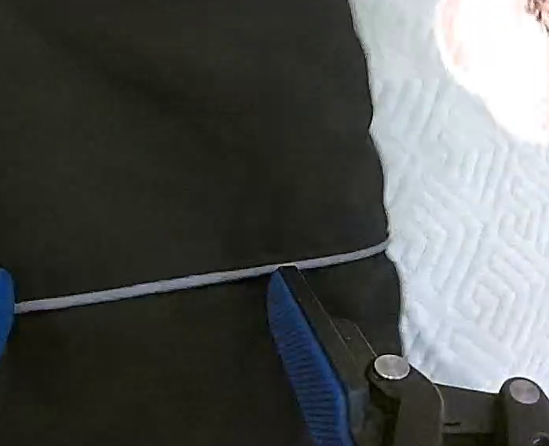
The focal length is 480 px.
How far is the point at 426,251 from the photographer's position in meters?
0.204

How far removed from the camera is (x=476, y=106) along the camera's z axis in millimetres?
228

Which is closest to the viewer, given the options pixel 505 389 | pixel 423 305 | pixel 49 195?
pixel 505 389

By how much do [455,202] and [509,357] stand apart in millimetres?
80

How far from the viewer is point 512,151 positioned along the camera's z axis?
0.755 ft

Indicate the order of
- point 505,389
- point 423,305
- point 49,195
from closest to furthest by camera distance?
point 505,389
point 49,195
point 423,305

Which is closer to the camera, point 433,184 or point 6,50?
point 6,50

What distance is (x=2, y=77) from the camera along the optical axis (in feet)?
0.483

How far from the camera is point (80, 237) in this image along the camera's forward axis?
0.472 ft

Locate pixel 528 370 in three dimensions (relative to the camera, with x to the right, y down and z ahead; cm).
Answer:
(13.0, 7.5, 21.1)

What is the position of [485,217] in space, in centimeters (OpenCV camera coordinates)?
(10.2, 0.1, 21.7)

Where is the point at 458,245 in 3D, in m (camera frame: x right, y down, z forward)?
(0.084, 0.012, 0.210)

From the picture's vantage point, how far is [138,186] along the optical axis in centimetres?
15.1

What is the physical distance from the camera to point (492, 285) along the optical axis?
0.212m

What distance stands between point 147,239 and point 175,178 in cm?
2.2

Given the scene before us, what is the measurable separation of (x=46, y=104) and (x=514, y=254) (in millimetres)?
218

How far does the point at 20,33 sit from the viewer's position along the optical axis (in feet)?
0.497

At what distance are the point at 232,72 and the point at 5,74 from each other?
83 millimetres

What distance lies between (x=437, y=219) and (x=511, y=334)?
0.071 m

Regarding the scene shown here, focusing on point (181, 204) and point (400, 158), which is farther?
point (400, 158)

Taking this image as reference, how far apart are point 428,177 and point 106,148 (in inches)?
5.49

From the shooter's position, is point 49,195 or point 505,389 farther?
point 49,195

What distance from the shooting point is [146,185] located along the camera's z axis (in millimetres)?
152
